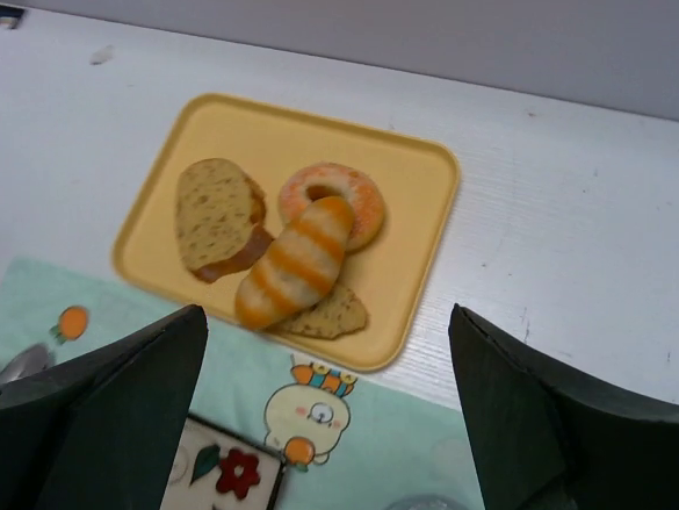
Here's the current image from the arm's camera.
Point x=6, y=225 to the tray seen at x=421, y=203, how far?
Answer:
I'd say 18.0 inches.
